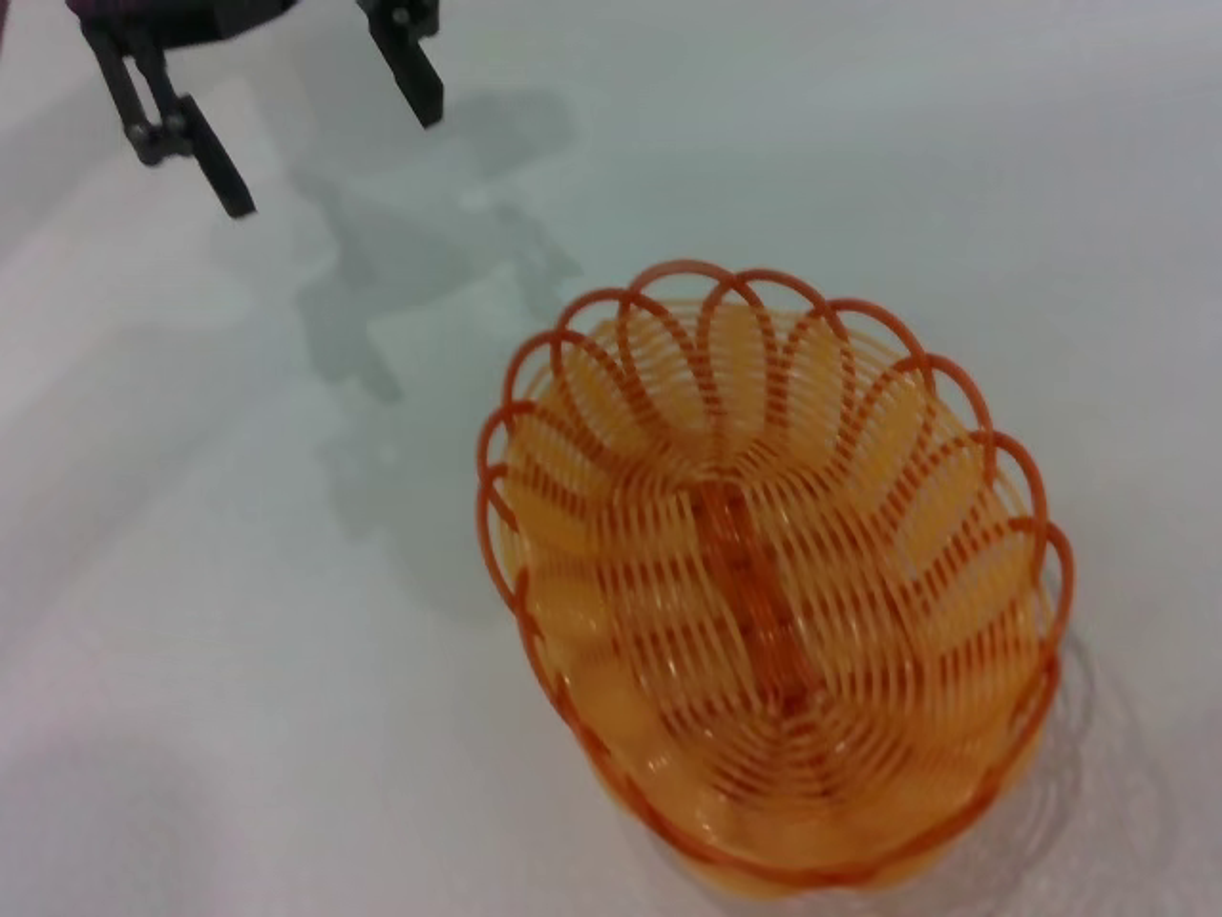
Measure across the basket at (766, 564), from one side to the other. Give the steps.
Actual span ~ 13.0 cm
Edges: (555, 709), (992, 428)
Span in the image = sqrt((992 - 555)**2 + (709 - 428)**2) = 520 px
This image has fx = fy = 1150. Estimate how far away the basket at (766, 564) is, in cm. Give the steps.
Depth = focal length * actual span / span in the image = 1150 * 13.0 / 520 = 28.8 cm
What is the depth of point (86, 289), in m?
0.449
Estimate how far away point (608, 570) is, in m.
0.318
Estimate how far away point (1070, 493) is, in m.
0.360
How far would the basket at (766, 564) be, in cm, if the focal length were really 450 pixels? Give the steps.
Depth = focal length * actual span / span in the image = 450 * 13.0 / 520 = 11.2 cm
